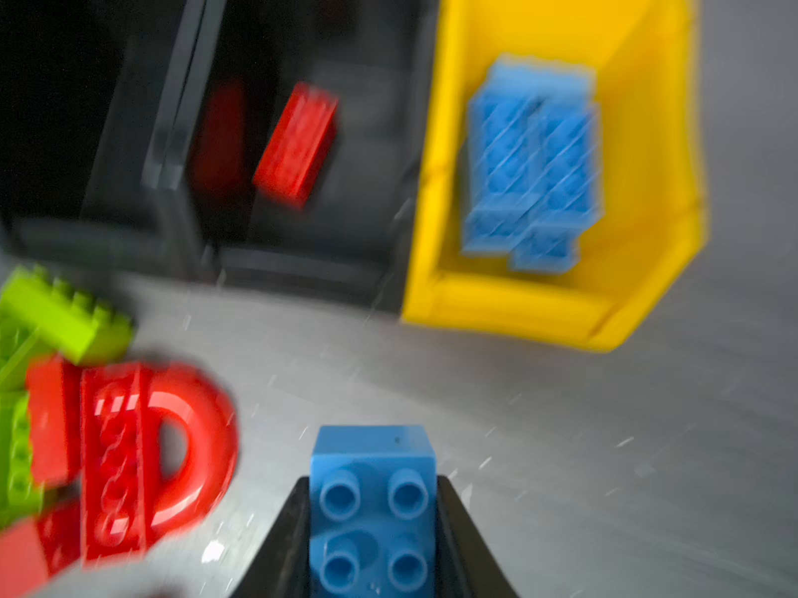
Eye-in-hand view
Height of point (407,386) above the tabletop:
0.0 inches.
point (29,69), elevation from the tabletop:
2.2 inches.
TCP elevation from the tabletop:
4.7 inches.
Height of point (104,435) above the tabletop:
0.8 inches.
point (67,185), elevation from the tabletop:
0.7 inches.
